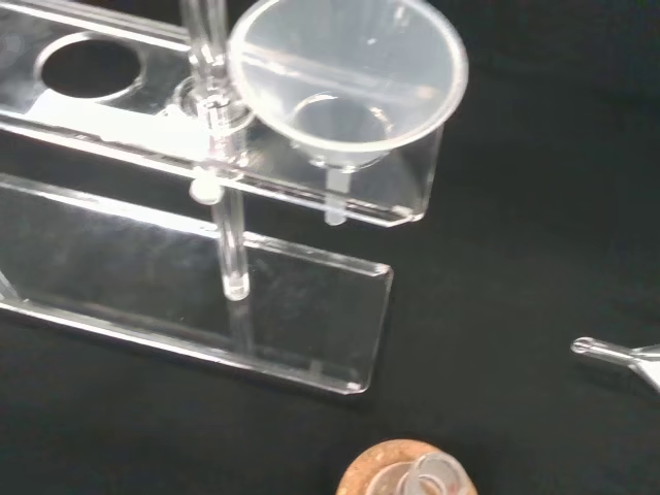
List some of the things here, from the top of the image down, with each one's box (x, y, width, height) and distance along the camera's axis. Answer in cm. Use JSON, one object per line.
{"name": "clear plastic funnel", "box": [229, 0, 238, 173], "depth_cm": 27.1}
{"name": "clear glass tube", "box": [180, 0, 70, 301], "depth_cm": 24.7}
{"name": "clear acrylic rack", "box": [0, 0, 467, 394], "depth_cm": 26.9}
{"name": "small glass funnel", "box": [571, 337, 89, 56], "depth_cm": 41.2}

